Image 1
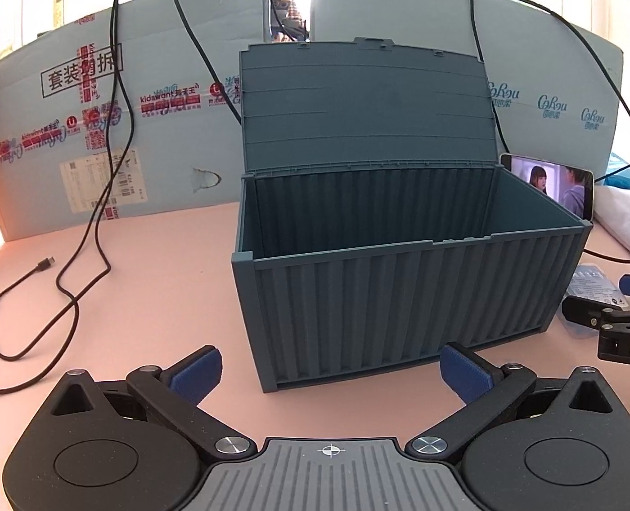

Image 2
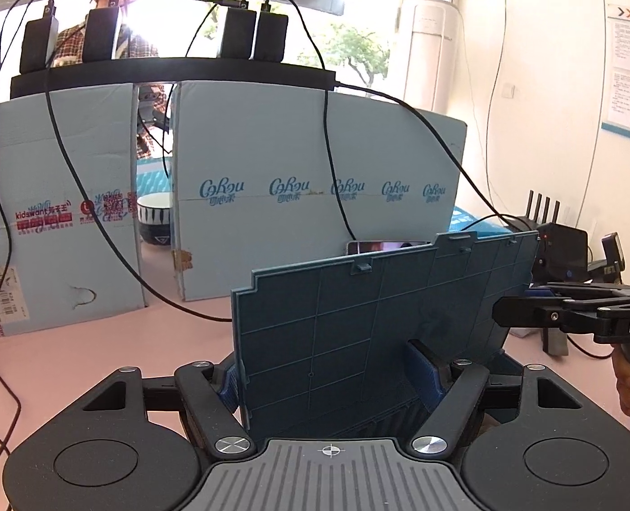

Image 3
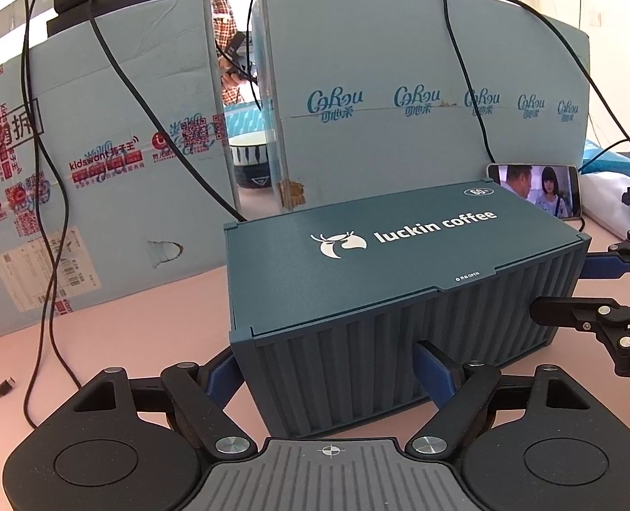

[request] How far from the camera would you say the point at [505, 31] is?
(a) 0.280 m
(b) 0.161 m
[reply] a
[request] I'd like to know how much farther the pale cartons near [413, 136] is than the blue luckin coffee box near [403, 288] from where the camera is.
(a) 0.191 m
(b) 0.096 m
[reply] a
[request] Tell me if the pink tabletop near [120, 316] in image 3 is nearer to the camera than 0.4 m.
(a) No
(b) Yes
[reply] b
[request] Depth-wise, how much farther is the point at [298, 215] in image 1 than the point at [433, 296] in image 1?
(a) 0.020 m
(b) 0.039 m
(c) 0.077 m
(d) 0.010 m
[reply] c
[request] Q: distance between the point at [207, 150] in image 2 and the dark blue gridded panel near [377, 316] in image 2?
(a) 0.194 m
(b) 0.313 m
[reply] b
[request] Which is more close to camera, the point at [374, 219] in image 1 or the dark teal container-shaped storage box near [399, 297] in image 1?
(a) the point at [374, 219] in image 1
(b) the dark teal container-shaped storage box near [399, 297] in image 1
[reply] b
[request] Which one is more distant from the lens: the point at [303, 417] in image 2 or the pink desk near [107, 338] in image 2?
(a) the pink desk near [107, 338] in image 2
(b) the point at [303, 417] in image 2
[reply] a
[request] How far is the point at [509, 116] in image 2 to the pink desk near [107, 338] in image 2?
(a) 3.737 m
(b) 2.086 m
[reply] b
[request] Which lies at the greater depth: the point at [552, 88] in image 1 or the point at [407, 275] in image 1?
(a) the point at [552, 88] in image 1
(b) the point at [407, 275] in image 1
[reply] a
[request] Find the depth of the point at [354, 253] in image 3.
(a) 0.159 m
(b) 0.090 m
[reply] a
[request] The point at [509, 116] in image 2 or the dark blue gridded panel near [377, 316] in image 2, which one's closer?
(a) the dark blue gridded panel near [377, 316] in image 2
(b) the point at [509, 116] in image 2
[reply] a
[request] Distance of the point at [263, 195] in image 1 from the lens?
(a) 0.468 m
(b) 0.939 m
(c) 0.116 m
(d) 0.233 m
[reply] d
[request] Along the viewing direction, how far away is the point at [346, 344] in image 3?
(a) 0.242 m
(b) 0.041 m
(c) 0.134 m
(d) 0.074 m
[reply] c
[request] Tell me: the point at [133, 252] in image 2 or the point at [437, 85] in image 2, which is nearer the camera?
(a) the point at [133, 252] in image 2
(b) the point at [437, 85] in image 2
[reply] a
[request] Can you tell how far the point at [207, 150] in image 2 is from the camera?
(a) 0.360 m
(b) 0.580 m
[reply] a
